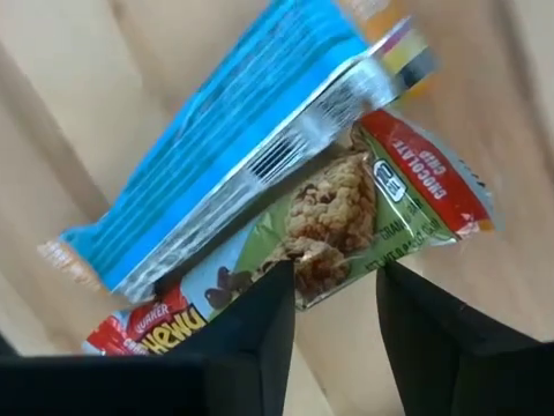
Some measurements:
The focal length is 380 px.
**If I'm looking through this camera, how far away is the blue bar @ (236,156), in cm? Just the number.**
9.2

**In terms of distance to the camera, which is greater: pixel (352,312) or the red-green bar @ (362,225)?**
pixel (352,312)

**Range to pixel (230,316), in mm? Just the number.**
71

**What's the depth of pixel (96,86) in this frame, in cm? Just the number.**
11.9

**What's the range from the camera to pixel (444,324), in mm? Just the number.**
64

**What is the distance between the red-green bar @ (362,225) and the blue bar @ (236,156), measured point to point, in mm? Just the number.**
36

